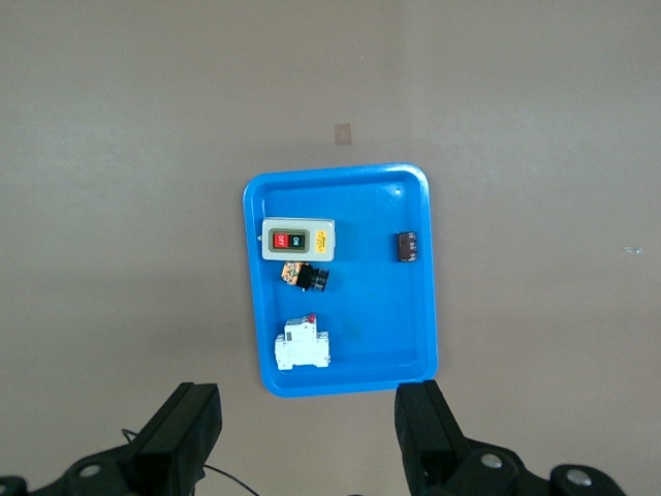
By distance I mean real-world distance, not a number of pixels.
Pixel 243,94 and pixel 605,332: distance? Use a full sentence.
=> The Euclidean distance from pixel 243,94 to pixel 605,332 measures 66.0 centimeters.
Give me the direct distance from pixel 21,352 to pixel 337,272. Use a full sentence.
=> Taking depth into account, pixel 21,352 and pixel 337,272 are 50.9 centimeters apart.
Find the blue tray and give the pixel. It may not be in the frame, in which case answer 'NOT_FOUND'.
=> 418,190
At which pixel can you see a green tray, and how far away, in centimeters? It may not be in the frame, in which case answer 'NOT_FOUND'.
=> NOT_FOUND
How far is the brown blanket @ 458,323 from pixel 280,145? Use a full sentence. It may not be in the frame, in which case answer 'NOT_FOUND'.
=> NOT_FOUND
